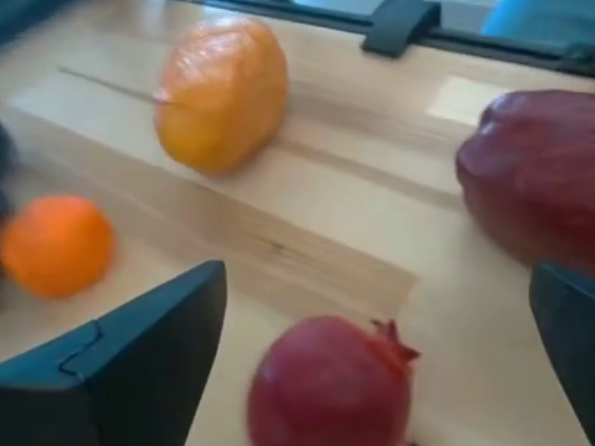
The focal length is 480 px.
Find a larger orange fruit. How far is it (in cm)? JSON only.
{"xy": [225, 77], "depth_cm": 20.7}
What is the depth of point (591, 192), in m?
0.14
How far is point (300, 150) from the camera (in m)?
0.24
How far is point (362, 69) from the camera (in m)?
0.28
